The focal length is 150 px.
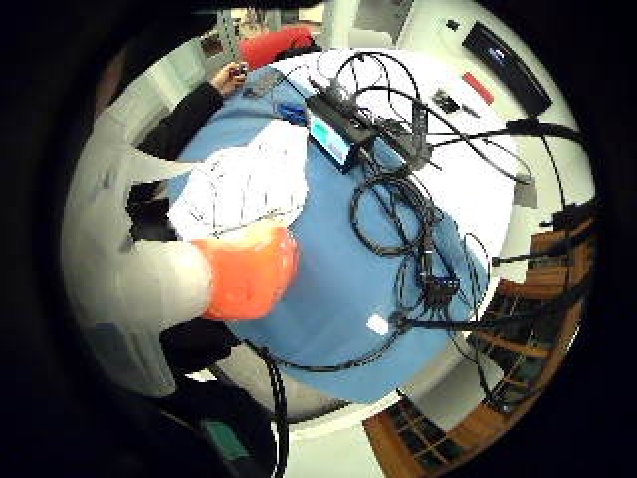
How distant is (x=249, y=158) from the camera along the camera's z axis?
246 millimetres

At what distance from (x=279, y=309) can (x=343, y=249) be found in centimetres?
15.2

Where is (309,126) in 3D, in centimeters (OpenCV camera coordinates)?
(-2.6, -19.8, 25.0)

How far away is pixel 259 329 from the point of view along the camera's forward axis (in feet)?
0.73

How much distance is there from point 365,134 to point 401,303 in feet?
0.96

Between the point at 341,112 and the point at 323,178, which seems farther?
the point at 323,178

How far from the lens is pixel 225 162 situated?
24.5 cm

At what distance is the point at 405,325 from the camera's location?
8.55 inches

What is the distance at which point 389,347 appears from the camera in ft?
0.73

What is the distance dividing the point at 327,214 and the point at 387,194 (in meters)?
0.12

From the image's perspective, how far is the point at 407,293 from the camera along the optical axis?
251mm

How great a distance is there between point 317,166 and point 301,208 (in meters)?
0.09

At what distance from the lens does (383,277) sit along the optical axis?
0.26 meters

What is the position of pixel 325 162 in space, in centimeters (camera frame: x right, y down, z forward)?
(0.4, -13.5, 28.2)

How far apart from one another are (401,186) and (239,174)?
30.4 centimetres

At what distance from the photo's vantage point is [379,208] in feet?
0.89

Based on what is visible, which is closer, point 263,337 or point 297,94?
point 263,337

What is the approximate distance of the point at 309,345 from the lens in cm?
22.7

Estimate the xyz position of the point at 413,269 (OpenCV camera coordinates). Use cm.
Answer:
(17.3, 7.7, 25.7)

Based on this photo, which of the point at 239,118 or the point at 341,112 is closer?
the point at 341,112

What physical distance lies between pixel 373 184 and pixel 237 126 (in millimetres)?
344
